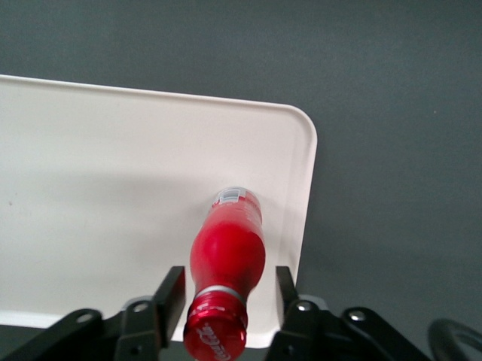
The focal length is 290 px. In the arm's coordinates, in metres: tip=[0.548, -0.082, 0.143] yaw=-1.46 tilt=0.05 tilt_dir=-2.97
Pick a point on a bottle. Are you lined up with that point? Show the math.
Bottle: pixel (227, 255)
Spot straight below the gripper: (226, 280)
Gap right in the picture ≈ 0.001 m
Gap up in the picture ≈ 0.015 m
Picture right, in the arm's axes = (cos(yaw), sin(yaw)) = (cos(-1.46), sin(-1.46)) = (0.111, -0.994)
Picture up, in the arm's axes = (-sin(yaw), cos(yaw)) = (0.994, 0.111)
Move = gap right · picture right + gap up · picture up = 0.001 · (0.111, -0.994) + 0.015 · (0.994, 0.111) = (0.015, 0.001) m
Goal = tip + move = (0.548, -0.082) + (0.015, 0.001) = (0.563, -0.081) m
Length of the move = √(0.015² + 0.001²) = 0.015 m
Lined up (within 0.02 m)? 0.015 < 0.02, so yes
